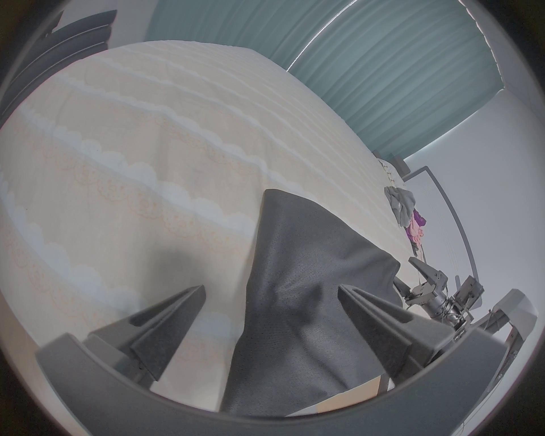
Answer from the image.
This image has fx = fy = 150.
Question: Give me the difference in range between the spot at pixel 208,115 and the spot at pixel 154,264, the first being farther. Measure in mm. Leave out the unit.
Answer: 72

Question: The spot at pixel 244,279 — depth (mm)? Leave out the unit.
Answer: 98

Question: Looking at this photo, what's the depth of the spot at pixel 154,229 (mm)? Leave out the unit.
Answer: 77

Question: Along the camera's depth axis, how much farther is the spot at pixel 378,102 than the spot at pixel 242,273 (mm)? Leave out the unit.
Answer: 900

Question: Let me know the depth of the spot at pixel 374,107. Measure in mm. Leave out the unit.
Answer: 1055

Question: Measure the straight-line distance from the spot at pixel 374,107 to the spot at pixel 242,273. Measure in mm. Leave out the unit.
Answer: 1819

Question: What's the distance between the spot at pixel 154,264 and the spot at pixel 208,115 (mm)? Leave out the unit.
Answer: 164

